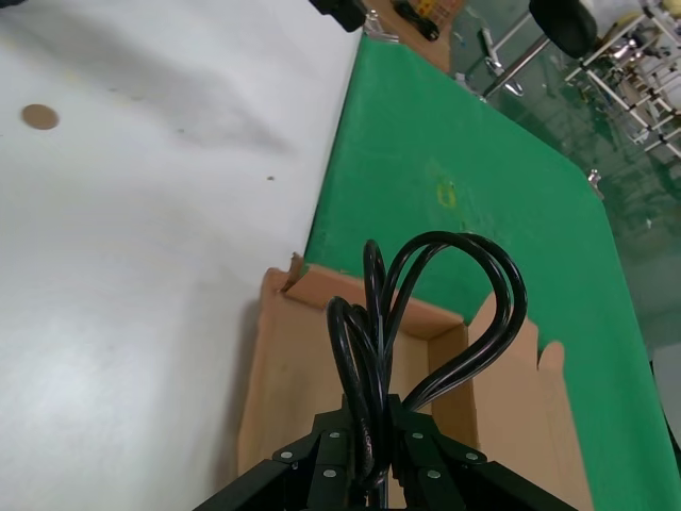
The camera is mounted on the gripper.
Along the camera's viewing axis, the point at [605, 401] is fifty-six centimetres out.
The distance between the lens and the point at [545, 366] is fifty-two centimetres.
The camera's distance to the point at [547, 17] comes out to one hundred eighty-six centimetres.
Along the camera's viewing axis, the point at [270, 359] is thirty-four centimetres out.
